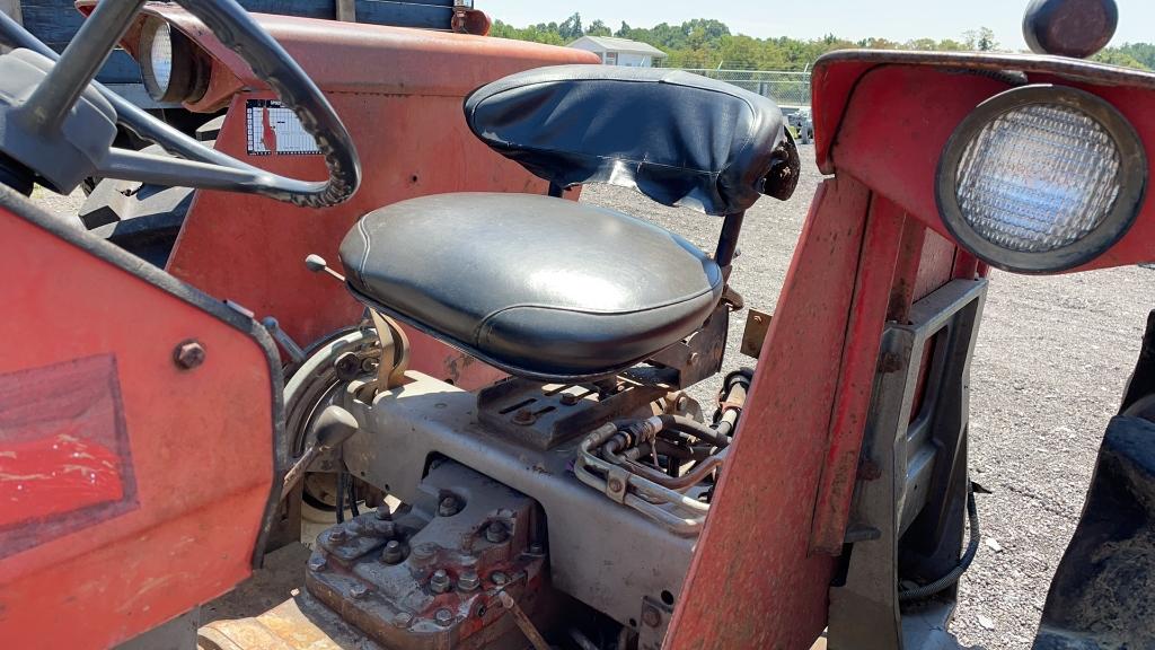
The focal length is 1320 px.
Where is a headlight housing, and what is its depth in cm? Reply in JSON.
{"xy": [1042, 179], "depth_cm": 109.0}
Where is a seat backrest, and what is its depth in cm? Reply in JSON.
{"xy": [638, 134], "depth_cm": 167.0}
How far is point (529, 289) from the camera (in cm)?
137.5
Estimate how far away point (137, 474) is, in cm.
106.5
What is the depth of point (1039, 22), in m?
1.185
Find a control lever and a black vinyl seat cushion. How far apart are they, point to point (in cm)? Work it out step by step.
Control lever: at (322, 444), depth ≈ 158.4 cm
Black vinyl seat cushion: at (531, 280), depth ≈ 138.5 cm
Difference in the image plane ≈ 32.0 cm
Depth difference = 158.4 - 138.5 = 19.9 cm
Total distance = √(difference in the image plane² + depth difference²) = √(32.0² + 19.9²) = 37.7 cm
